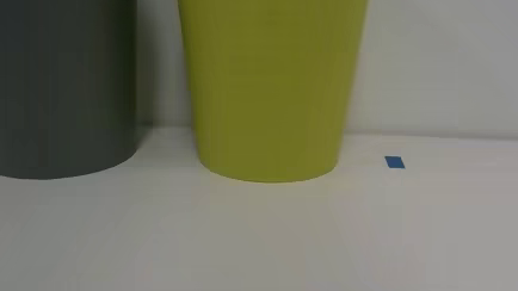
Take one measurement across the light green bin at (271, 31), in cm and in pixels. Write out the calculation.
Physical size: about 16.5 cm
Edge pixels: (185, 47), (358, 47)
Size in the image = 358 - 185 = 173 px
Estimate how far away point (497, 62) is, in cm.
58.9
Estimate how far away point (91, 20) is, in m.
0.408
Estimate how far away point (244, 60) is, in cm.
41.1
